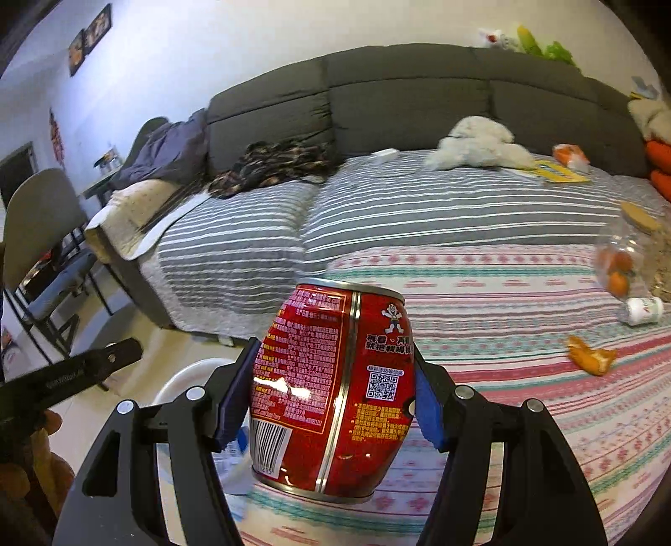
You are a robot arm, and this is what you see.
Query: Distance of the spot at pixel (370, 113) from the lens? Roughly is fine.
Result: Roughly 73 centimeters from the viewpoint.
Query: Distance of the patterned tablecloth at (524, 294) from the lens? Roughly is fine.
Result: Roughly 27 centimeters from the viewpoint.
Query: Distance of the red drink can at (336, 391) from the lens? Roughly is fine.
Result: Roughly 8 centimeters from the viewpoint.
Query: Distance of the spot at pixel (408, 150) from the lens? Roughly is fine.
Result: Roughly 73 centimeters from the viewpoint.
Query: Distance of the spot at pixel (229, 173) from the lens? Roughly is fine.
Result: Roughly 78 centimeters from the viewpoint.
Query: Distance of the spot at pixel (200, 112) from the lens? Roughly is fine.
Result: Roughly 89 centimeters from the viewpoint.
